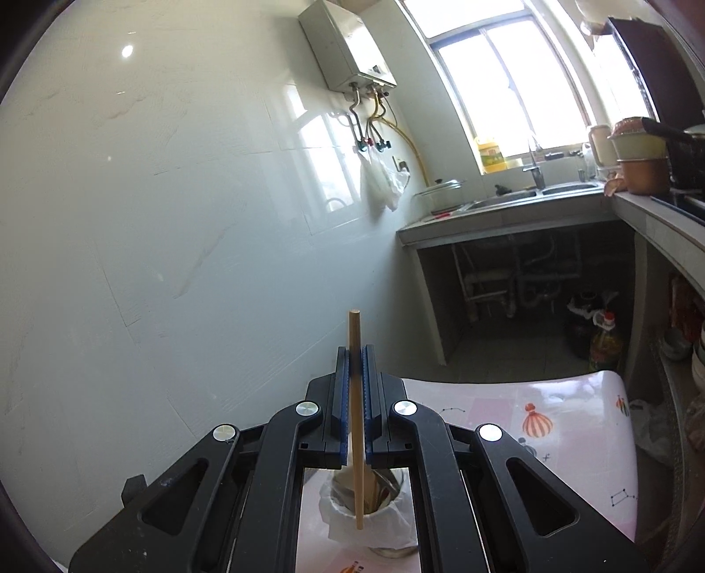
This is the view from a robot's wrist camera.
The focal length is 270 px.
Q: Say the depth of point (422, 444). Tell me briefly.
A: Somewhere near 63 millimeters.
Q: Give an estimate of the distance between point (432, 460) and point (496, 364). Tell me briefly.
A: Somewhere around 1398 millimeters.
Q: Estimate how far from the lens point (555, 358) is. Tell me briefly.
A: 1044 millimeters or so.
Q: Camera distance of point (496, 364)? Answer in a sentence.
A: I'd say 1230 millimeters.
Q: How far does point (313, 367) lie from the point of view of this shot? Answer in a sentence.
A: The depth is 796 millimeters.
Q: Which one's nearer, point (429, 176) or point (432, 460)? Answer in a sentence.
A: That would be point (432, 460).
Q: What's the camera's distance to point (461, 272)? Tell me briefly.
A: Approximately 1574 millimeters.
Q: I need the actual distance from point (422, 444) to point (313, 367), not the on-screen one. Tell me briefly.
A: Around 775 millimeters, point to point.
